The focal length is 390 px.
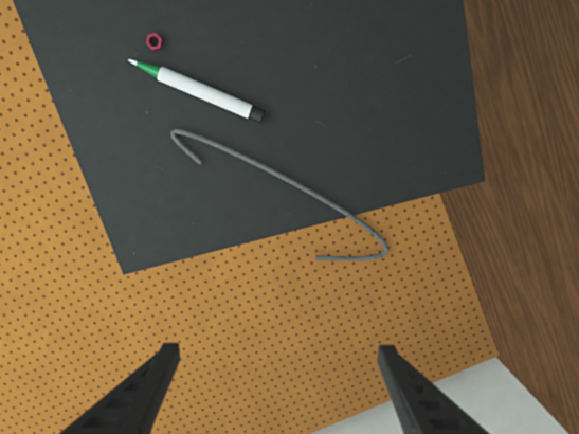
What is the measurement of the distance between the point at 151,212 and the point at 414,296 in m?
0.299

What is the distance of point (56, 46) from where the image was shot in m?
0.365

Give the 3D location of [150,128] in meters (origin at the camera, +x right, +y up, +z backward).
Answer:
(-0.135, 0.086, -0.385)

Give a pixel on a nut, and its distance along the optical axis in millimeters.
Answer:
(149, 41), 363 millimeters

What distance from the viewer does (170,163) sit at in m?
0.393

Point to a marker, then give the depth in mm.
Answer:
(202, 91), 366 mm

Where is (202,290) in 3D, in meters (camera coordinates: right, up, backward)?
(-0.095, -0.081, -0.426)

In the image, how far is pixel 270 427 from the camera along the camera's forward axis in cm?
47.0

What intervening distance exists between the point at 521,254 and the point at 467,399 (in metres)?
1.013

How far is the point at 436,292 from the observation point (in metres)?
0.436

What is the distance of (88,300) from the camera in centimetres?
42.4

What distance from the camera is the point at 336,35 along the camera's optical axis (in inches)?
14.64

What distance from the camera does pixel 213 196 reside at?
402 mm

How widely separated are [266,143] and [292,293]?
0.165m

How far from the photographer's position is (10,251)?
40.8 centimetres

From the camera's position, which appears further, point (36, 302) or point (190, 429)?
point (190, 429)

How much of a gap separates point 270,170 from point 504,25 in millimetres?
1110

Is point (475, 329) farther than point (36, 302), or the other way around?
point (475, 329)
